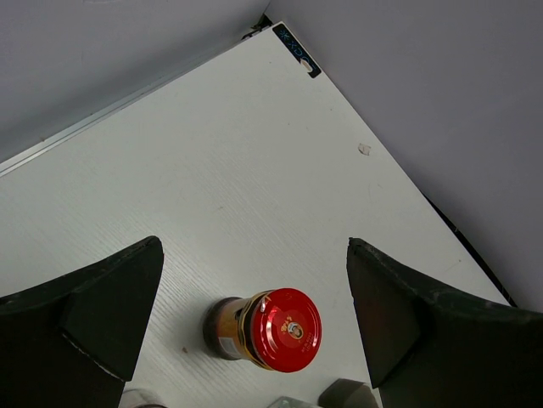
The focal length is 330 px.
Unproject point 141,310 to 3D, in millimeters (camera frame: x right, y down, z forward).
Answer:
(-46, 39, 124)

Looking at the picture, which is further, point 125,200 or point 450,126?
point 450,126

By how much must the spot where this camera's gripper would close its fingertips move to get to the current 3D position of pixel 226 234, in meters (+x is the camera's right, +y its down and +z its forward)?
(-0.043, 0.017, 0.267)

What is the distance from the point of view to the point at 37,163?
1.105ft

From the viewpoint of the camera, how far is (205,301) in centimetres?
37.9

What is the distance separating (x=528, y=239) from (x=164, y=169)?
2.143ft

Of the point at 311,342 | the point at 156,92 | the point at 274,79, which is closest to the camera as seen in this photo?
the point at 311,342

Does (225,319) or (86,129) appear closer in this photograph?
(225,319)

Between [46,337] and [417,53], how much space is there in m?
0.58

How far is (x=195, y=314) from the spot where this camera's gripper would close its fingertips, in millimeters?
253

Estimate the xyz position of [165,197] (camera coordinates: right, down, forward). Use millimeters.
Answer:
(-118, -11, 392)

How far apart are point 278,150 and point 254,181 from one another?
0.233ft

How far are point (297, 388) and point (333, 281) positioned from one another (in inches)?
5.83

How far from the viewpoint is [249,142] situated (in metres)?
0.48

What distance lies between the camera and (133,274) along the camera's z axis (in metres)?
0.12

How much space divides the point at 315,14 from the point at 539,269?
2.071ft

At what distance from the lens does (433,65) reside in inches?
20.05

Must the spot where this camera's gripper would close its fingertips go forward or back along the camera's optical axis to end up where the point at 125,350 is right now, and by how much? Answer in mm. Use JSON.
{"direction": "back", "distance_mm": 38}

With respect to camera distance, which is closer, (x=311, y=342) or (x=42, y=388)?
(x=42, y=388)

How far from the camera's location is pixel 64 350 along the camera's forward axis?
0.256 feet

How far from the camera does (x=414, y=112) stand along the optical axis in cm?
57.5

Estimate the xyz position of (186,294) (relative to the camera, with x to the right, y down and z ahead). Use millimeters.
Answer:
(-88, 97, 371)

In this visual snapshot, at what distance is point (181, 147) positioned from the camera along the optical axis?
42.2 centimetres

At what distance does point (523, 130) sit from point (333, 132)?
28.6 centimetres

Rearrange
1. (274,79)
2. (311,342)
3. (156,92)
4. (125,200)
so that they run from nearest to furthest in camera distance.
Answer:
(311,342) < (125,200) < (156,92) < (274,79)

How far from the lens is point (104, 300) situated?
9.7cm

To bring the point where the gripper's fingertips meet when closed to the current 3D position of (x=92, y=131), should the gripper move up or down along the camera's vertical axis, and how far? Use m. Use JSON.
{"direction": "up", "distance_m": 0.102}
